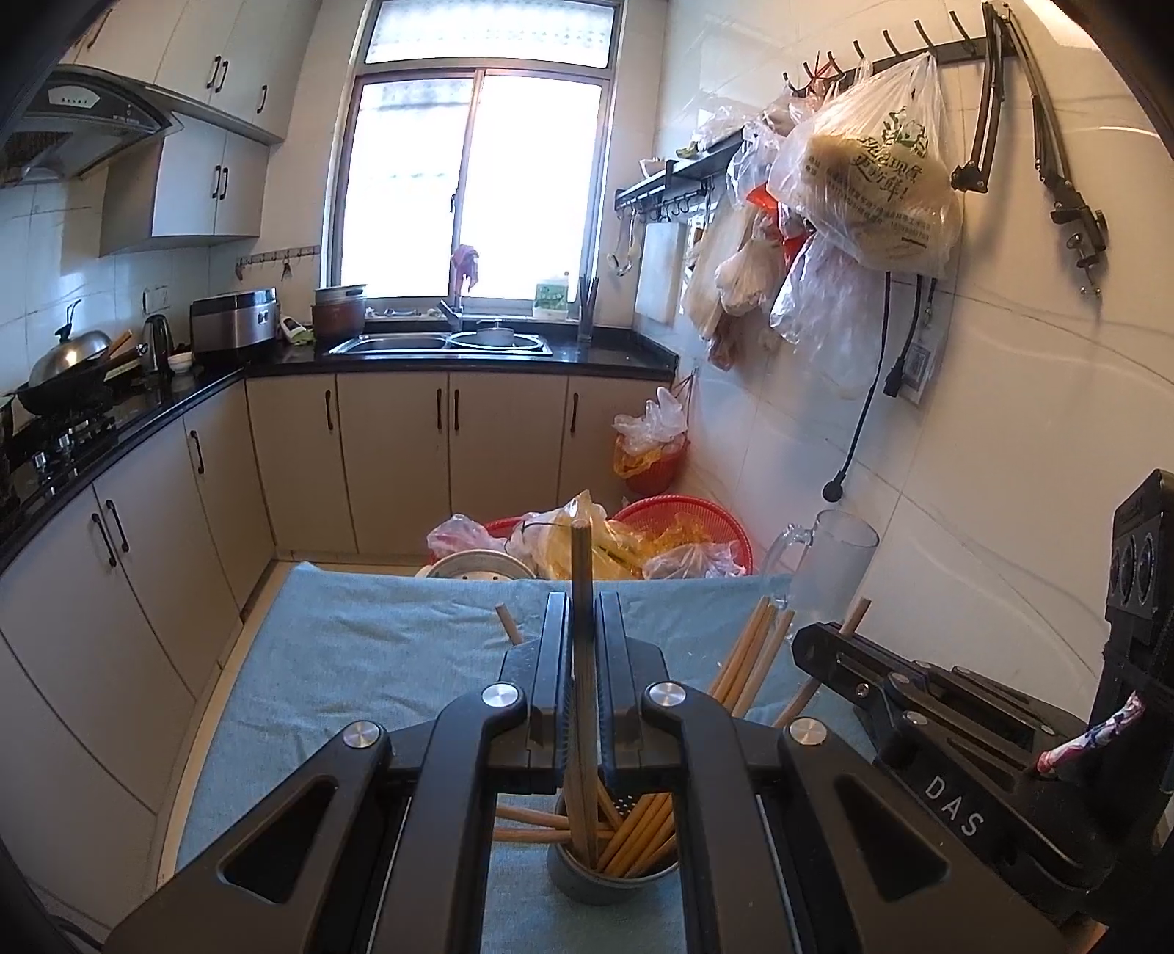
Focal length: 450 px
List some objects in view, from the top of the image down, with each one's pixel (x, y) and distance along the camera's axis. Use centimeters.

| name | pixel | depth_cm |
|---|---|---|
| black wall hook rack | [649, 197] | 127.5 |
| white plastic bag | [730, 227] | 86.5 |
| white plastic bag | [750, 279] | 79.0 |
| white cutting board | [657, 300] | 146.0 |
| white plastic bag | [830, 306] | 57.2 |
| silver rice cooker | [232, 321] | 102.2 |
| stainless steel sink | [383, 345] | 140.7 |
| white plastic bag | [664, 419] | 118.2 |
| red plastic basket | [654, 515] | 98.2 |
| white plastic bag | [459, 533] | 86.6 |
| clear glass mug | [840, 547] | 41.6 |
| white plastic bag | [693, 561] | 87.9 |

